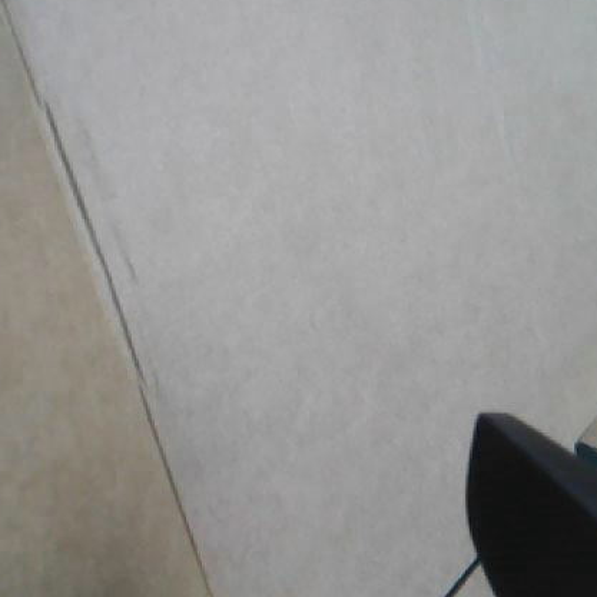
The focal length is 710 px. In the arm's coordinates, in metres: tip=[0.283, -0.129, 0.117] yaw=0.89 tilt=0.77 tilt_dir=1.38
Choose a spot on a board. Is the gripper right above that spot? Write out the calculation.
Board: at (315, 236)
Where the gripper would land: (91, 429)
Offset right in the image ≈ 0.076 m
Offset up in the image ≈ 0.042 m
Image right, in the arm's axes = (cos(yaw), sin(yaw)) = (cos(0.89), sin(0.89)) = (0.629, 0.777)
Image up, in the arm's axes = (-sin(yaw), cos(yaw)) = (-0.777, 0.629)
Move = offset right × image right + offset up × image up = 0.076 × (0.629, 0.777) + 0.042 × (-0.777, 0.629) = (0.015, 0.085) m
Goal = tip + move = (0.283, -0.129) + (0.015, 0.085) = (0.298, -0.044) m
Distance to move = √(0.015² + 0.085²) = 0.086 m
Lined up (within 0.02 m)? 0.086 ≥ 0.02, so no
